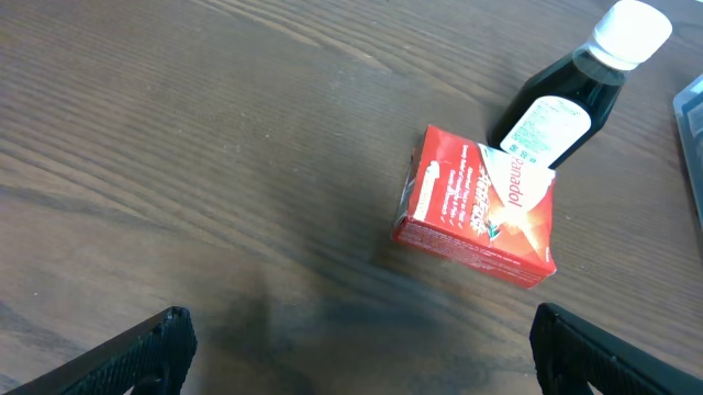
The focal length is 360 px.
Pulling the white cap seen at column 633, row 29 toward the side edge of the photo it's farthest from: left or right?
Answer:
left
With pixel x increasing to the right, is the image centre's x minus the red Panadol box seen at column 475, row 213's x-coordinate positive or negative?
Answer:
negative
